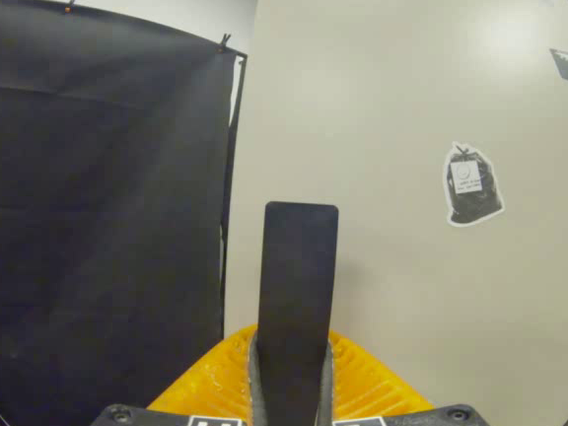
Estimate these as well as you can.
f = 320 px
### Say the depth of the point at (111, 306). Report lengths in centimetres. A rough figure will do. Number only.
47

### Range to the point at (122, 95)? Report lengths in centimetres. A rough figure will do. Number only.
46

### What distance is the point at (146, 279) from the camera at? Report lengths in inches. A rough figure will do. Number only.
20

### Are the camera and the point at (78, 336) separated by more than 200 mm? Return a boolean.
true

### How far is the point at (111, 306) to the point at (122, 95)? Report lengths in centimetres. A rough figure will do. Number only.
41

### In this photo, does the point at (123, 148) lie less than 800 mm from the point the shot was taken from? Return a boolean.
true

